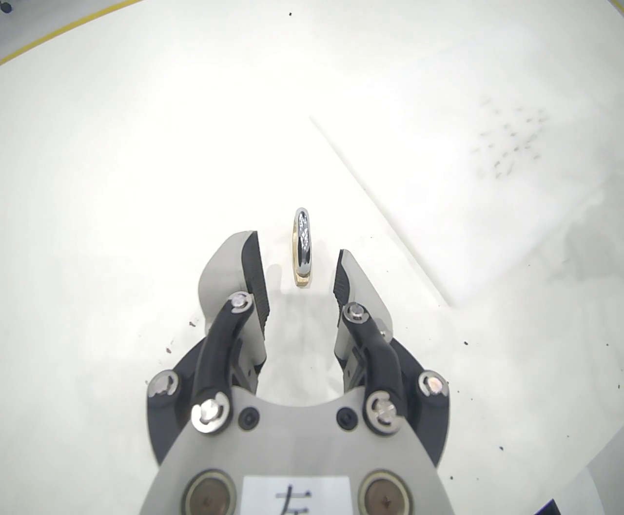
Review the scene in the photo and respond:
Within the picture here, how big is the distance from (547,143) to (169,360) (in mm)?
381

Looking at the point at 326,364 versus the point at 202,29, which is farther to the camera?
the point at 202,29

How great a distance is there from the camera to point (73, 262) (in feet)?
0.552

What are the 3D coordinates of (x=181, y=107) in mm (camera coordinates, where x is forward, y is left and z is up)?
(195, 106, 130)

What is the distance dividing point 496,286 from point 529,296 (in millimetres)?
32

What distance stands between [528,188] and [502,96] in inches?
3.89

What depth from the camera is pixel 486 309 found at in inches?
6.95

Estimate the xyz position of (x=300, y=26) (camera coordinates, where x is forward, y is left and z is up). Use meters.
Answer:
(0.218, 0.003, 0.230)

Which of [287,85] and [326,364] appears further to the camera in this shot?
[287,85]

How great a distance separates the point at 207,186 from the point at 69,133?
13.9cm

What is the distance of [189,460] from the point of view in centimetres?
5.1

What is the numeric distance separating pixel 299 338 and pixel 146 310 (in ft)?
0.368

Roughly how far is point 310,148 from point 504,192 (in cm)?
17.2

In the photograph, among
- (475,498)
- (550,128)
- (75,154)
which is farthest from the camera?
(550,128)

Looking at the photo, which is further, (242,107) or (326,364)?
(242,107)

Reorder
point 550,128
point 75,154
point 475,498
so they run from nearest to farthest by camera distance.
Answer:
point 475,498
point 75,154
point 550,128

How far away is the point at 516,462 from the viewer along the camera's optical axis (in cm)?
15.9

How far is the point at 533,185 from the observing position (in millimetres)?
196

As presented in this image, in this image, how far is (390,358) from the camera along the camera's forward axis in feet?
0.232

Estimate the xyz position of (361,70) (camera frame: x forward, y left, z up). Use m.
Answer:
(0.210, -0.055, 0.175)

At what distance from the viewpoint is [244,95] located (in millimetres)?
200

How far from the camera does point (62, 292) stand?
164 mm

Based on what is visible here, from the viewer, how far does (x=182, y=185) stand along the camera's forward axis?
183 millimetres
